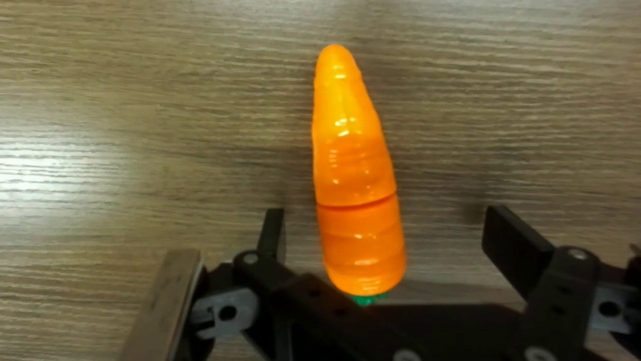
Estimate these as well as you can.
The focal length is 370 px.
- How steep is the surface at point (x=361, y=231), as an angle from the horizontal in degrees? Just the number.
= 8
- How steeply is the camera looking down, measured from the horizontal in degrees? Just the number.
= 74
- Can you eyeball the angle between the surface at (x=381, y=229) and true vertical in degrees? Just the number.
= 62
